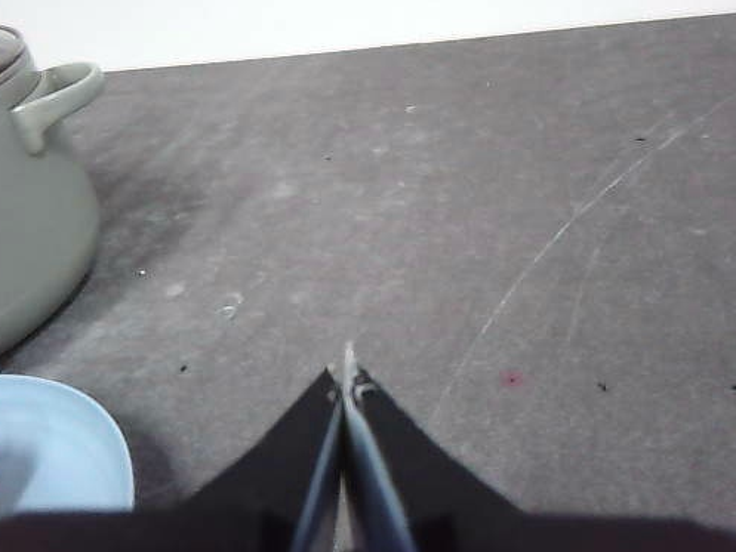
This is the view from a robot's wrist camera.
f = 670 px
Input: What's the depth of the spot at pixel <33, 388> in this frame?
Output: approx. 11.9 in
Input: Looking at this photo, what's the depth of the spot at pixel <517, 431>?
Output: approx. 10.9 in
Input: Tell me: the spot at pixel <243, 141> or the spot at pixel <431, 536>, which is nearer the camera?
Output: the spot at pixel <431, 536>
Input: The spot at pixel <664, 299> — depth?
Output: approx. 13.0 in
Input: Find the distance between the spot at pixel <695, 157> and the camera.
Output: approx. 17.5 in
